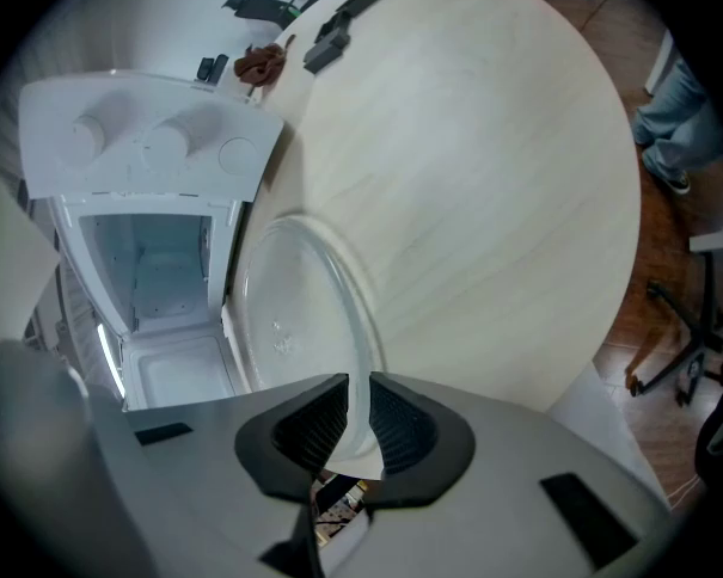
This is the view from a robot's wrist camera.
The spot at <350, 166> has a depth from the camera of 10.5 cm.
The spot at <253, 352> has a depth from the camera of 25.8 cm.
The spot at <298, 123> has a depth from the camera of 13.8 cm.
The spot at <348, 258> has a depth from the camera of 11.5 cm.
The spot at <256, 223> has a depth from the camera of 20.9 cm.
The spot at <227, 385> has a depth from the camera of 29.3 cm.
